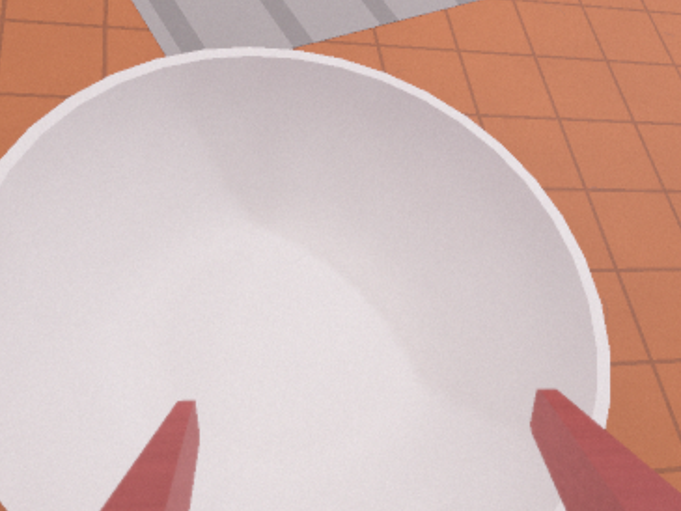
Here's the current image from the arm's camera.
the bowl at (293, 332) observed depth - 15.7 centimetres.
the bowl at (293, 332) distance from the spot at pixel (267, 304) - 1.0 centimetres.
additional distance the spot at pixel (286, 99) beyond the spot at pixel (30, 295) - 3.9 centimetres.
camera range to the spot at pixel (183, 142) - 16.2 centimetres.
camera-to-spot at pixel (370, 422) distance - 15.0 centimetres.
est. distance the spot at pixel (30, 295) to the spot at pixel (183, 142) - 5.5 centimetres.
